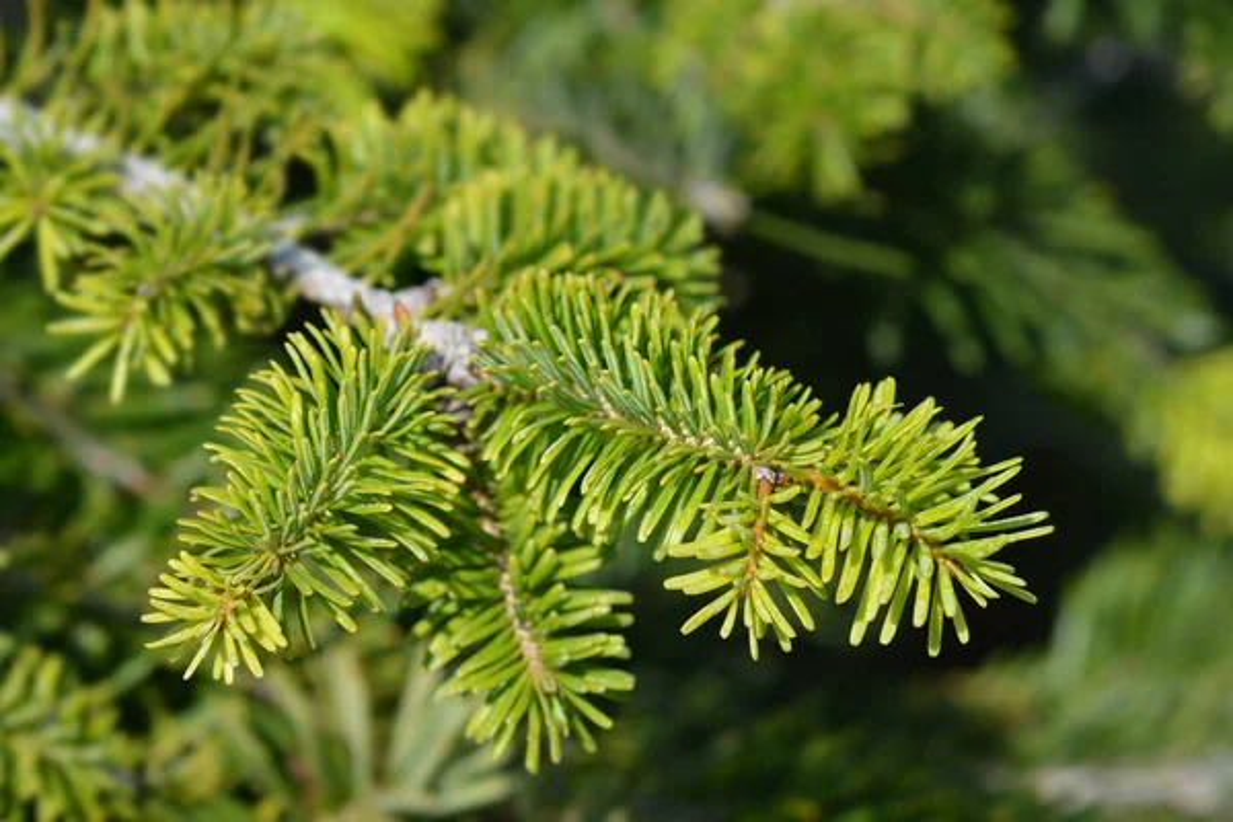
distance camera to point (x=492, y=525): 14.4 inches
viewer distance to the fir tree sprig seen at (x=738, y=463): 13.0 inches
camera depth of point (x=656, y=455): 13.3 inches
